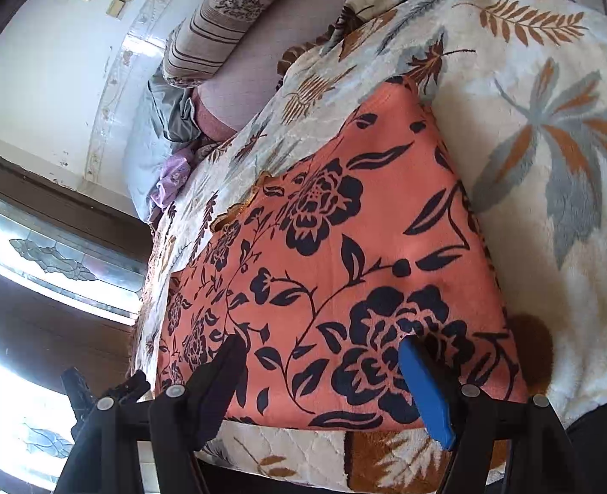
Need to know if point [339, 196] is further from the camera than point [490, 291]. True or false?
True.

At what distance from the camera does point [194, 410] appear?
6.7 cm.

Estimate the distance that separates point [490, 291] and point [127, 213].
159.2 cm.

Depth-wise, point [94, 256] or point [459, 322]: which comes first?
Point [459, 322].

